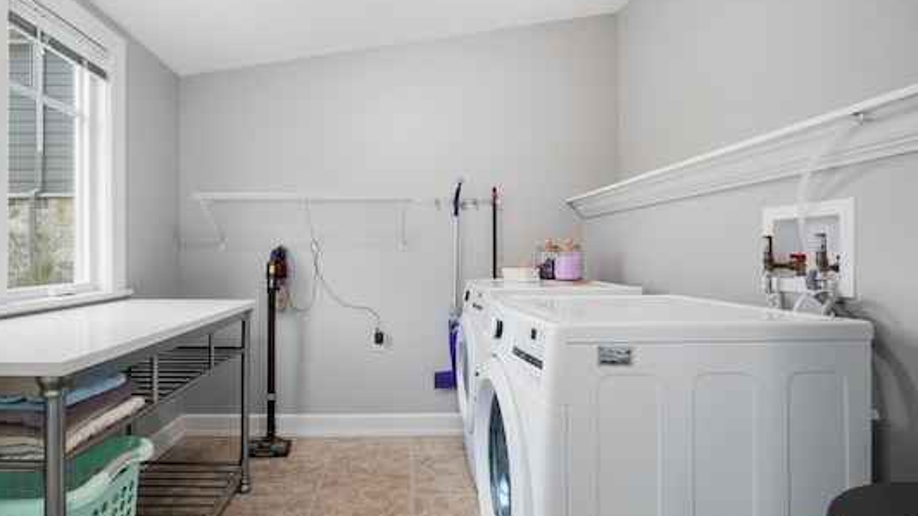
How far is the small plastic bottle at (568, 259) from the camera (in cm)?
222.1
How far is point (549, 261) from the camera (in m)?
2.303
